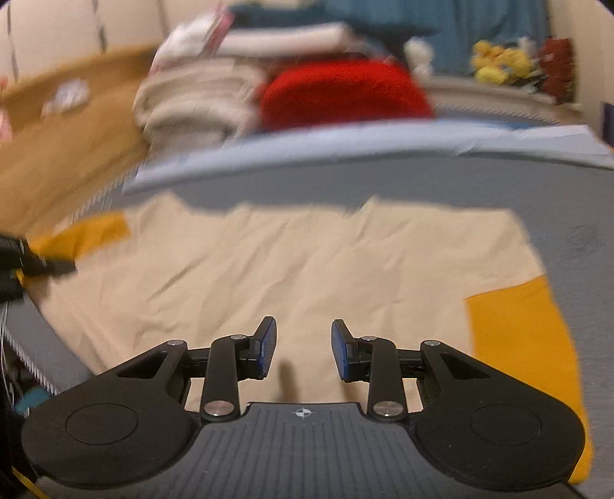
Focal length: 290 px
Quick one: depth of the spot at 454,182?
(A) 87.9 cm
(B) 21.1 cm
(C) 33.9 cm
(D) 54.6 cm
(D) 54.6 cm
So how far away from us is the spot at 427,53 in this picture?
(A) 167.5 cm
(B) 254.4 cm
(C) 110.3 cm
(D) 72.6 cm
(C) 110.3 cm
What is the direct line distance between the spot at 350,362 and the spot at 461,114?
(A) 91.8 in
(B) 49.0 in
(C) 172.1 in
(B) 49.0 in
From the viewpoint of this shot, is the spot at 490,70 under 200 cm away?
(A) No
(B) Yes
(B) Yes
